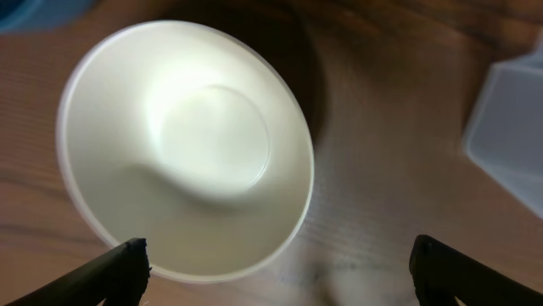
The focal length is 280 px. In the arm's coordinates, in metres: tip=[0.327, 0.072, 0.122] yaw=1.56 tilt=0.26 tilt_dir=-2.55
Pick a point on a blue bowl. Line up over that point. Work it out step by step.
Blue bowl: pixel (27, 15)
Spot straight below the gripper: (292, 166)
Offset right in the image ≈ -0.151 m
Offset up in the image ≈ 0.091 m
Image right, in the arm's axes = (cos(yaw), sin(yaw)) = (cos(1.56), sin(1.56)) = (0.011, 1.000)
Image up, in the arm's axes = (-sin(yaw), cos(yaw)) = (-1.000, 0.011)
Move = offset right × image right + offset up × image up = -0.151 × (0.011, 1.000) + 0.091 × (-1.000, 0.011) = (-0.093, -0.150) m
Target = tip + move = (0.327, 0.072) + (-0.093, -0.150) = (0.234, -0.078) m
Distance to move = √((-0.093)² + (-0.150)²) = 0.176 m
Lined up before the move (within 0.02 m)? 0.176 ≥ 0.02, so no
